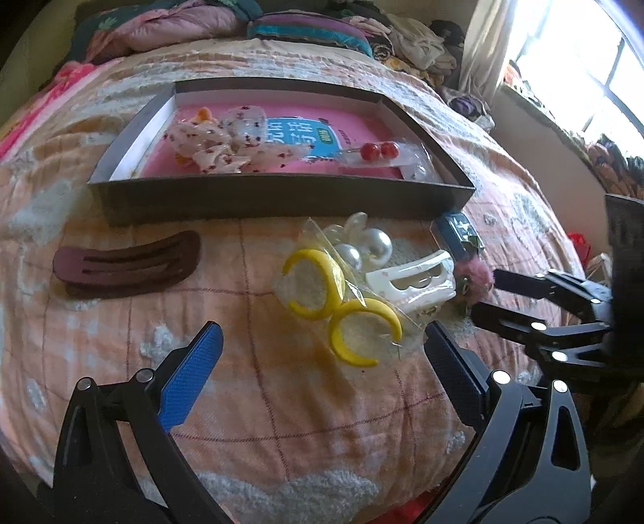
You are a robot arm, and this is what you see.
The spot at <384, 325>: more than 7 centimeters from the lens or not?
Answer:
yes
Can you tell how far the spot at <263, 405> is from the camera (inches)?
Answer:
About 4 inches.
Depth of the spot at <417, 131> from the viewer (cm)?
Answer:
Looks like 25 centimeters.
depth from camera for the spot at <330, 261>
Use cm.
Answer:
Maybe 12 centimeters.
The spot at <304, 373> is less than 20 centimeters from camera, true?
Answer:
yes
